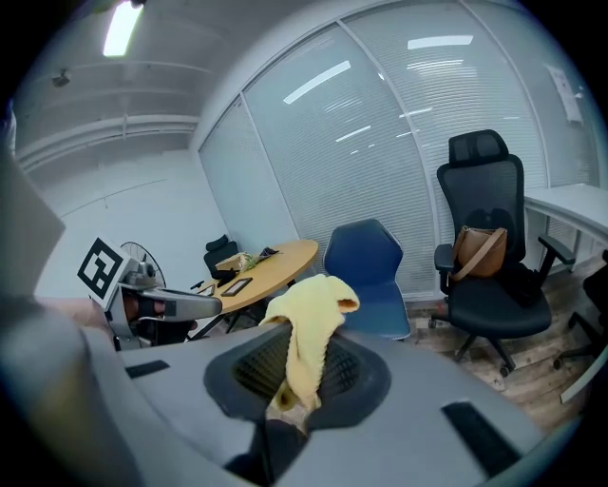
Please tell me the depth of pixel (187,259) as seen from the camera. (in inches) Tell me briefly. Pixel (187,259) is at a depth of 62.7 in.
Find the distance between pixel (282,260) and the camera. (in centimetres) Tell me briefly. From where the picture was taken, pixel (282,260) is about 86.1 cm away.
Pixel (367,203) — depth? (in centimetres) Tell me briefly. The range from the camera to pixel (367,203) is 89.8 cm.
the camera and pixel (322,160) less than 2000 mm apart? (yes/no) yes
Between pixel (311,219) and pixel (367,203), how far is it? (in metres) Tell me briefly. A straight line from pixel (367,203) to pixel (311,219) would be 0.463 m long.
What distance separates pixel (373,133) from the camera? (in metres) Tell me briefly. Pixel (373,133) is at a depth of 0.688 m.
